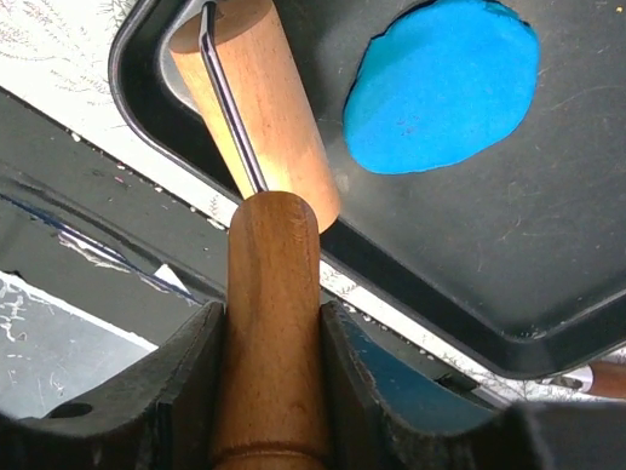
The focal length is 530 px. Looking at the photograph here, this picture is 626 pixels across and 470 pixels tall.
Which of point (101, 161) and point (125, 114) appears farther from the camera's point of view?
point (101, 161)

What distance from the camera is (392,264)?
0.324 metres

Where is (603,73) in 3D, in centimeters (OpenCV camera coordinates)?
(13.3, -7.4, 25.1)

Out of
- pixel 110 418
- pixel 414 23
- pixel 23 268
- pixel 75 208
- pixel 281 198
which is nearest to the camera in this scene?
pixel 110 418

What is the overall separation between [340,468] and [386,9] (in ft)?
0.637

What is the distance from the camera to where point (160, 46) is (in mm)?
233

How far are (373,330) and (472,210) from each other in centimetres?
11.5

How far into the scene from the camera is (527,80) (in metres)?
0.244

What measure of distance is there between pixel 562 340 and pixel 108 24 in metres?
0.334

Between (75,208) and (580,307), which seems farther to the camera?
(580,307)

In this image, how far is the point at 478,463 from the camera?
0.040 m

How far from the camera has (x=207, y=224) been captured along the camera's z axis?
302 millimetres

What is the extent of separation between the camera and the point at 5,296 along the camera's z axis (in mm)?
332

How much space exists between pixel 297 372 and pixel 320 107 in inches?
6.61

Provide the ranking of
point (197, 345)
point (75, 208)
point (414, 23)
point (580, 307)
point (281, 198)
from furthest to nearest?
point (580, 307) > point (75, 208) > point (414, 23) > point (281, 198) > point (197, 345)

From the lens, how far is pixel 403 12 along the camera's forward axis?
0.229 meters

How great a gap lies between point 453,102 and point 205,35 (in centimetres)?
12.9

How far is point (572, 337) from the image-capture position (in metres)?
0.358

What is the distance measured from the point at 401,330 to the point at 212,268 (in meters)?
0.140

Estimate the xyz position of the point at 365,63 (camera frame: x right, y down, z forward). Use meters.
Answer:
(0.023, -0.077, 0.241)

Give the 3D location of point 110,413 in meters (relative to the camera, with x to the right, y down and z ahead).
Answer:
(-0.028, 0.025, 0.070)

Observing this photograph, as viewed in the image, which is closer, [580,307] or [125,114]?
[125,114]

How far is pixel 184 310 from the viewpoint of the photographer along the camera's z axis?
1.135 ft
